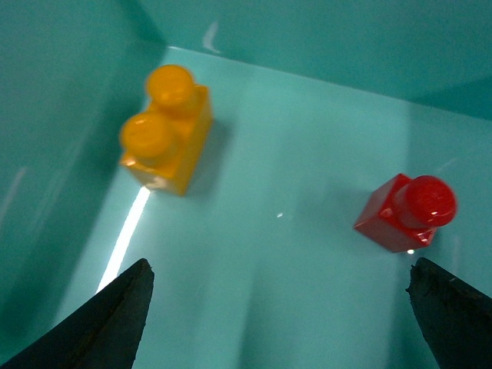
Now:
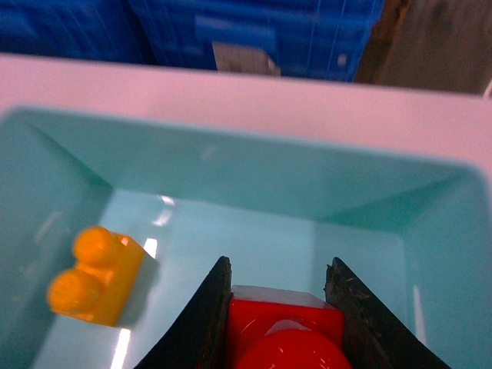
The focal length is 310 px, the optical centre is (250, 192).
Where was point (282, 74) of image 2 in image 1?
out of view
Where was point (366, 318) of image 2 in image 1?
on the gripper
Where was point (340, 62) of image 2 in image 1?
out of view
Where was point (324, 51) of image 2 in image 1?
out of view
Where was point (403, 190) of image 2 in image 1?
out of view
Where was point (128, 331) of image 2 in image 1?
[199, 203]
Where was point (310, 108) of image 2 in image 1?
out of view
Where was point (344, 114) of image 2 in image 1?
out of view
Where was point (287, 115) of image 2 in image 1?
out of view
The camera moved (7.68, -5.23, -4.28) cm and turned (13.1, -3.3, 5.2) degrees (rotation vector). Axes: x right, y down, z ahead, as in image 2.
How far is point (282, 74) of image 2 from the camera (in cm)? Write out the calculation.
Match in image 1: out of view, so can't triangulate
Depth by eye: about 42.1 cm
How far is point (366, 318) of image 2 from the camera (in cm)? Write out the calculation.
Match in image 1: it moves with the camera, so can't triangulate
Depth by eye: about 7.1 cm
